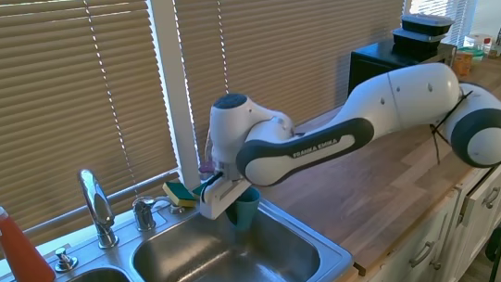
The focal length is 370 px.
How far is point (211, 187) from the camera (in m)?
0.804
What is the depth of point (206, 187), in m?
0.793
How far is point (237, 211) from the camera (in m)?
0.942
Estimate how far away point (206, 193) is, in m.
0.799
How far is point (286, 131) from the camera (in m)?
0.758
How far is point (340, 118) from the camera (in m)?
0.674
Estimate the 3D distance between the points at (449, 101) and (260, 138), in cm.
34.3
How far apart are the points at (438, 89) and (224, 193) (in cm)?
48.9
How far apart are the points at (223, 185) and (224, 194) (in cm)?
2.8
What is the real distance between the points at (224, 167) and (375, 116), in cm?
33.7
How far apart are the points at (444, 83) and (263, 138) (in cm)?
33.3
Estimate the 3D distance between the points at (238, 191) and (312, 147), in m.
0.288
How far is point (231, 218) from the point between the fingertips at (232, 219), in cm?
1.8
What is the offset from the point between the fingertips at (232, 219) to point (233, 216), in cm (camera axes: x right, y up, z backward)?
0.6, 1.2, 2.8
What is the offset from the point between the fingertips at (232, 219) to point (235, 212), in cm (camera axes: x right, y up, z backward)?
1.0, 2.1, 2.6
